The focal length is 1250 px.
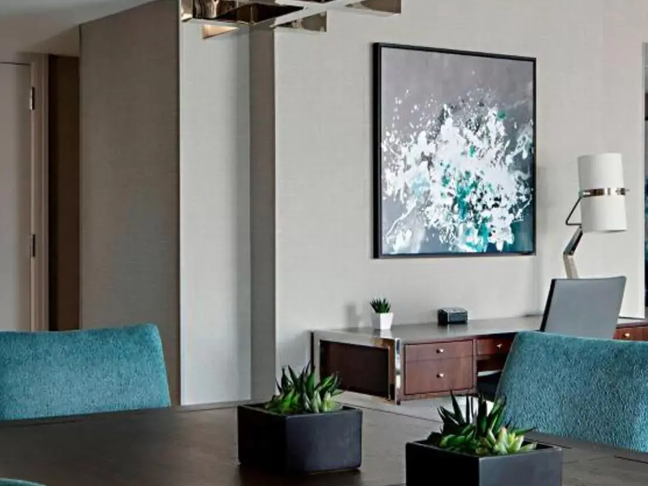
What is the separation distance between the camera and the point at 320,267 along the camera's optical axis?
5.03 m

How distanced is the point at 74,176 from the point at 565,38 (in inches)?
103

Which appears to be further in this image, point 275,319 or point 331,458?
point 275,319

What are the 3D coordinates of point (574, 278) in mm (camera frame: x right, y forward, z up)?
(1062, 5262, -152)

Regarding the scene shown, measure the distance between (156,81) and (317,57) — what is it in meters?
0.67

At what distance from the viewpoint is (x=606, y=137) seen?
6.15m

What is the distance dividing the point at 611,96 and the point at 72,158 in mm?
2803

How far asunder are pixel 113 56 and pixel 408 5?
4.34 ft

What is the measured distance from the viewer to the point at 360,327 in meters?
5.14

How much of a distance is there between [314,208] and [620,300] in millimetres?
1320

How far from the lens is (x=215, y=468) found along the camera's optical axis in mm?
2199

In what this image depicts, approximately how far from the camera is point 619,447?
2.45m

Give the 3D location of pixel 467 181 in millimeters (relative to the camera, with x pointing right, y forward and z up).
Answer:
(627, 5457, 267)

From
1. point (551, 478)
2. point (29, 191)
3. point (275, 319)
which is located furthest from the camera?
point (29, 191)

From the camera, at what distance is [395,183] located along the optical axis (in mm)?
5230

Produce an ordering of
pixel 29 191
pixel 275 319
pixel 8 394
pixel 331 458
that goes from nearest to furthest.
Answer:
pixel 331 458
pixel 8 394
pixel 275 319
pixel 29 191

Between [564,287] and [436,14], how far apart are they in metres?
1.44

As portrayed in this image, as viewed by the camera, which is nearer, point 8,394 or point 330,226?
point 8,394

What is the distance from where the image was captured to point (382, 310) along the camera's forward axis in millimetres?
4993

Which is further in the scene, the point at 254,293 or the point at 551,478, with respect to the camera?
the point at 254,293

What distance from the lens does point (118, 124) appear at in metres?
5.52

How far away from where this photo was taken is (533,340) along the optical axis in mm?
2865

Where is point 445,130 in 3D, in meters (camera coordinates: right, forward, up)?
(0.52, 5.38, 0.48)
